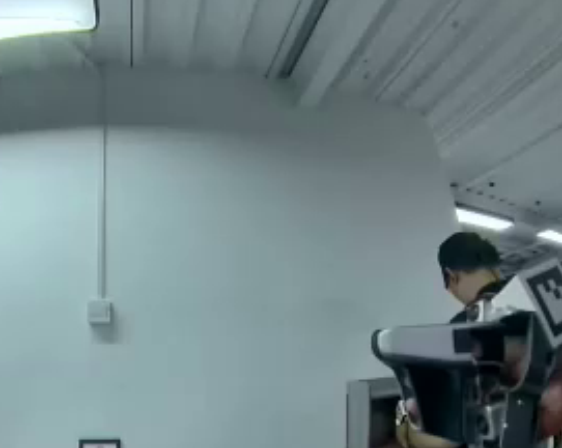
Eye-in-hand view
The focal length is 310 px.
**Question:** Give the depth of the point at 332,428 relative to the camera.
**Answer:** Roughly 120 cm

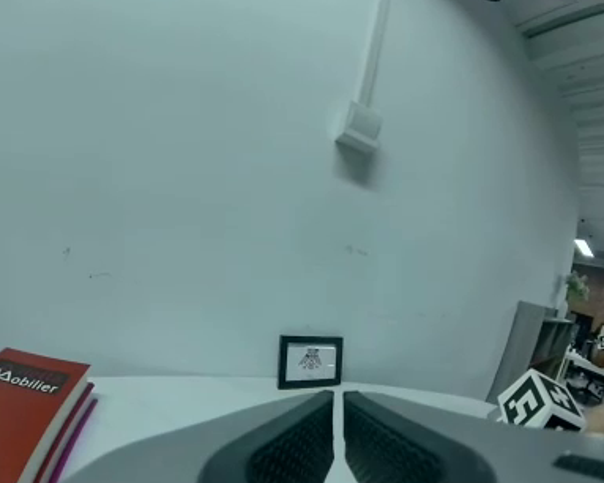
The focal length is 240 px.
**Question:** Give the depth of the point at 395,297 relative to the camera.
**Answer:** Roughly 58 cm

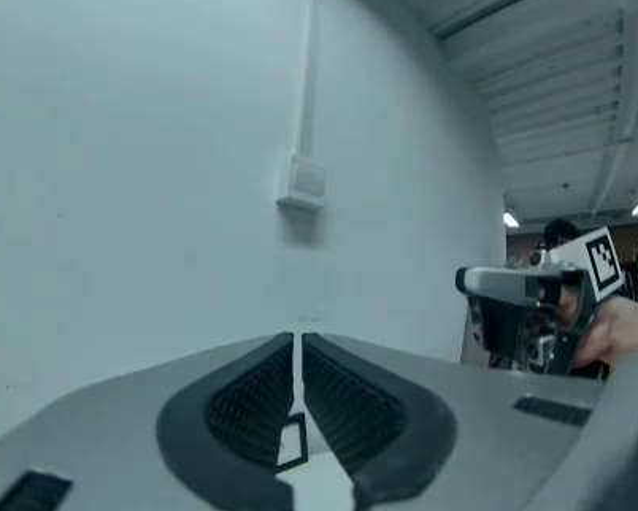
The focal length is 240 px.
**Question:** Give the depth of the point at 210,249 relative to the camera.
**Answer:** Roughly 37 cm

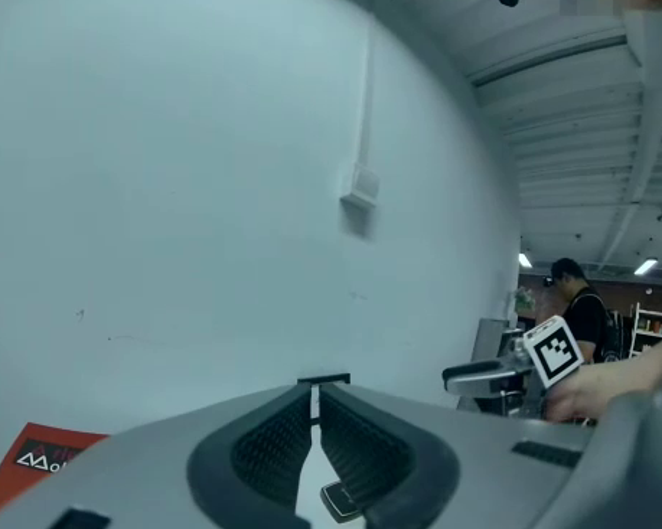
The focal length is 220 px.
**Question:** Give the depth of the point at 414,195 relative to the camera.
**Answer:** Roughly 69 cm

